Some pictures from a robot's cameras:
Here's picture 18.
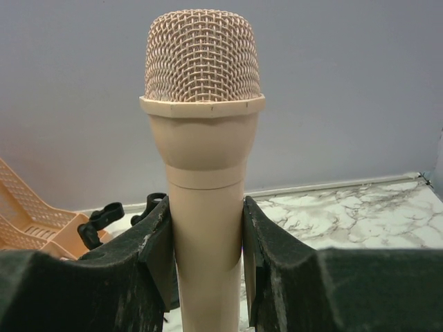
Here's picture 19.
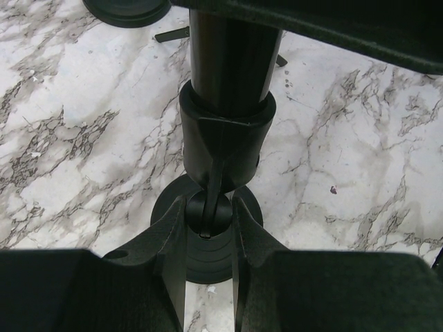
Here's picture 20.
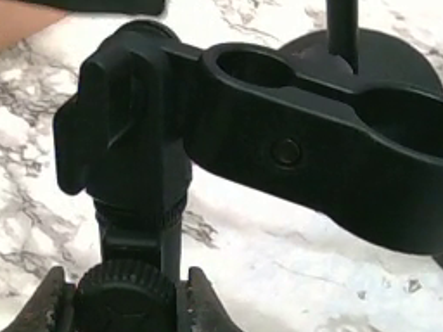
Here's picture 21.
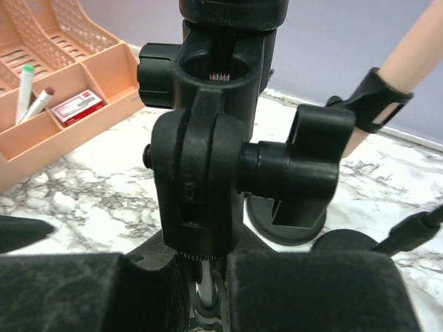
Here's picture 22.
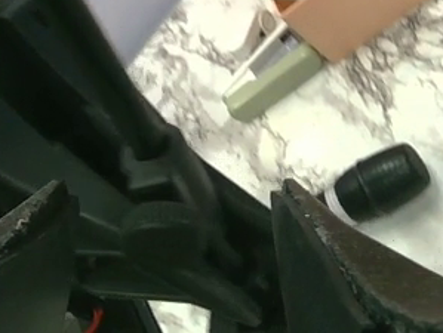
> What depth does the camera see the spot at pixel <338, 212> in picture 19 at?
0.305 meters
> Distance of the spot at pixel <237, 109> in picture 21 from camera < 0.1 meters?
Yes
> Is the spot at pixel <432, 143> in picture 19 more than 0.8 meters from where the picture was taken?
No
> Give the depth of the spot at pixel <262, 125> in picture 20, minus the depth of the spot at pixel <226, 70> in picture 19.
0.024 meters
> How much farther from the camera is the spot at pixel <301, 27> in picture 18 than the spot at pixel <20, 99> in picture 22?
0.297 meters
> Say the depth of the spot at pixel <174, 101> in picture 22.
0.682 meters
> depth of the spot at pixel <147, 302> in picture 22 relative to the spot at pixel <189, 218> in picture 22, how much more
0.451 meters
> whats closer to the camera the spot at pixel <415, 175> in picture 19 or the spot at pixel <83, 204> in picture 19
The spot at pixel <83, 204> in picture 19
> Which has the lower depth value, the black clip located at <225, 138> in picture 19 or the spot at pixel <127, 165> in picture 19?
The black clip located at <225, 138> in picture 19
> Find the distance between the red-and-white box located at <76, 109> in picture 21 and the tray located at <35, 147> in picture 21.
0.083 meters
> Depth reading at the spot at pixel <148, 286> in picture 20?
0.130 meters
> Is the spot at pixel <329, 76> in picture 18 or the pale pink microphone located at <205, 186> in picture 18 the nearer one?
The pale pink microphone located at <205, 186> in picture 18
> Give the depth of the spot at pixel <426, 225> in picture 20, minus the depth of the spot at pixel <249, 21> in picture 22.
-0.525 meters
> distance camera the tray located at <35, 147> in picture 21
0.384 meters
